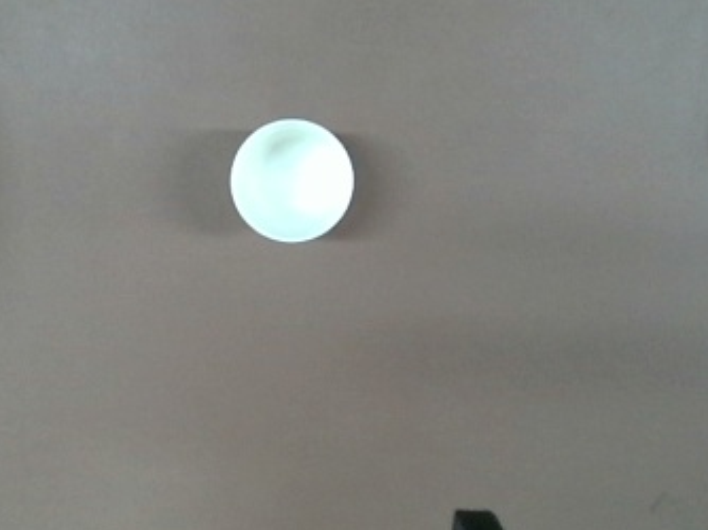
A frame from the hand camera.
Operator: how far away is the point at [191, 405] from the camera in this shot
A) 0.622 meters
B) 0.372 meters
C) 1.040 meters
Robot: A) 0.622 meters
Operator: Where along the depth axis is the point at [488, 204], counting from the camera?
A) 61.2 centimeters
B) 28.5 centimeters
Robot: A) 61.2 centimeters
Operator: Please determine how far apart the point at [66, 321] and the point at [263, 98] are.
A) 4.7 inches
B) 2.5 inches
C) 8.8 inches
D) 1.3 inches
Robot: C) 8.8 inches
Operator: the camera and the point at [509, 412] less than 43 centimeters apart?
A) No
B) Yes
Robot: A) No
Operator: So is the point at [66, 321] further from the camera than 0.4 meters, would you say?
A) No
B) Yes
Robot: B) Yes
